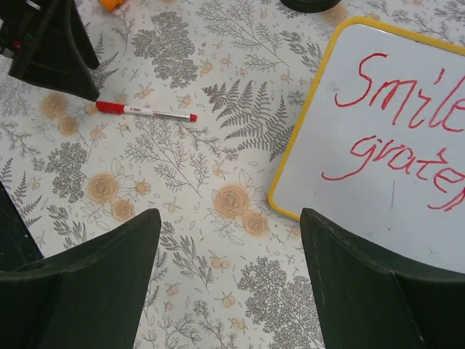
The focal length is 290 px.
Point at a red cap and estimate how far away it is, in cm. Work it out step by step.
Position in the image: (105, 107)
Opposite edges: (96, 106), (123, 109)
Apparent size = √((123 − 96)² + (109 − 106)²) = 27 px
True size ≈ 3.9 cm
Distance from the camera = focal length × true size / apparent size = 290 × 3.9 / 27 = 41.9 cm
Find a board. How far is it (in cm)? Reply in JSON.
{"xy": [373, 158], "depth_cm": 28.5}
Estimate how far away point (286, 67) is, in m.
0.402
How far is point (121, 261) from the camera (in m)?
0.100
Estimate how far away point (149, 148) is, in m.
0.385
